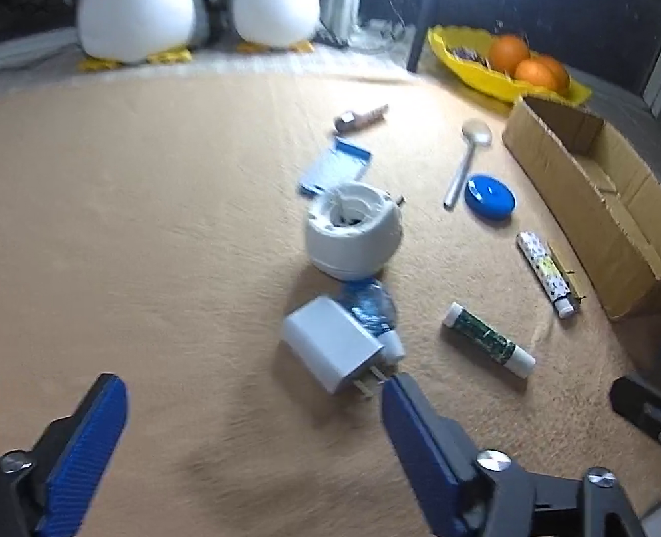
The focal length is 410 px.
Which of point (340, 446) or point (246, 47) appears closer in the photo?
point (340, 446)

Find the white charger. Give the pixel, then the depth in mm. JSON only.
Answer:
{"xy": [332, 343], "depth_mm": 213}

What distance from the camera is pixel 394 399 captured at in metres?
0.107

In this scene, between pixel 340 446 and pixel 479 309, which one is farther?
pixel 479 309

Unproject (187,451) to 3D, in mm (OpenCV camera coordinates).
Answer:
(-69, 94, 183)

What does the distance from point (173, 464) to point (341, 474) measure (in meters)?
0.086

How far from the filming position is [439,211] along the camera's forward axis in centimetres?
33.3

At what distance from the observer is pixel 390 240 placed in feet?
0.801

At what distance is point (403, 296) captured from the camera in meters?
0.271

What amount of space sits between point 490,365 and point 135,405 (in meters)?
0.216

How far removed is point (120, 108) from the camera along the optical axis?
1.202ft

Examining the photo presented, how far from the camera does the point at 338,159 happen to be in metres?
0.347

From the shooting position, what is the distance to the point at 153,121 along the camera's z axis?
356mm

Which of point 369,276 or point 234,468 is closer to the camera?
point 234,468

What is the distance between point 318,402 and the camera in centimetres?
21.4

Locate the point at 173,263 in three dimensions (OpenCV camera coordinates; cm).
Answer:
(-10.2, -0.3, 25.4)

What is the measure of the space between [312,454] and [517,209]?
0.290 metres

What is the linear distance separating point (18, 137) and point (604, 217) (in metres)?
0.561
